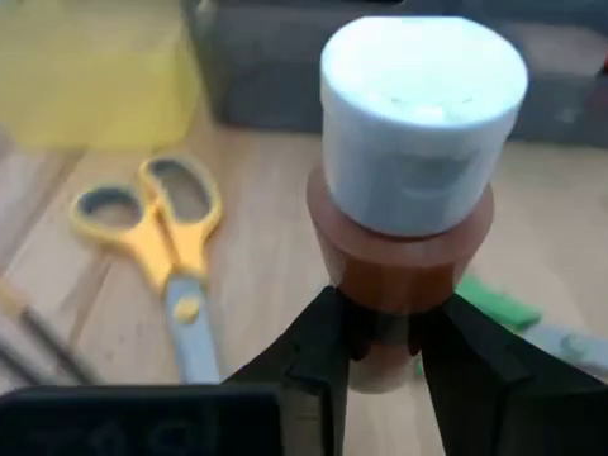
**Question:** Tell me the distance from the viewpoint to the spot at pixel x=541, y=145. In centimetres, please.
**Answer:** 30.7

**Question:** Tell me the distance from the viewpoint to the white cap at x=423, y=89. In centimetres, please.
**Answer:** 4.8

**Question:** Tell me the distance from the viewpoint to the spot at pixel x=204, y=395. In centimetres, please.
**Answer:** 3.6

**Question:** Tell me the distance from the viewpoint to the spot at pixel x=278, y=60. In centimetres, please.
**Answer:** 26.7

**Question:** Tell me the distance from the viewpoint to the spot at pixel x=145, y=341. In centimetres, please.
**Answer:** 18.3

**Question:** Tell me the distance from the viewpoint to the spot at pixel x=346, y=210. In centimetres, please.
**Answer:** 6.3

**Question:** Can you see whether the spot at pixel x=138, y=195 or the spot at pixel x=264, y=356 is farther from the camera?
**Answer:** spot at pixel x=138, y=195

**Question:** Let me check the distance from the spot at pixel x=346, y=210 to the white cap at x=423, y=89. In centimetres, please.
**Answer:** 2.2

